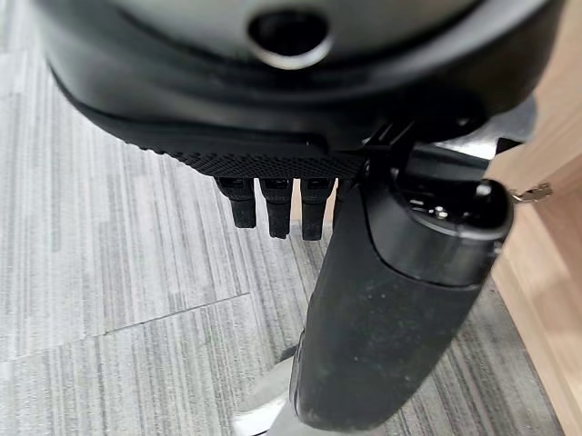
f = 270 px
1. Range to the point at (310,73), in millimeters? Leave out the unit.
49
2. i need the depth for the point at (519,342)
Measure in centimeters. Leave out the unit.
54.6
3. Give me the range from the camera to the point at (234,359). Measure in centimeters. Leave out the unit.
56.3
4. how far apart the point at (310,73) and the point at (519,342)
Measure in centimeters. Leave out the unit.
70.3
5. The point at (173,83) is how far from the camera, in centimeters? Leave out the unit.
5.0
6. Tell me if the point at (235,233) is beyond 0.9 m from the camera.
No
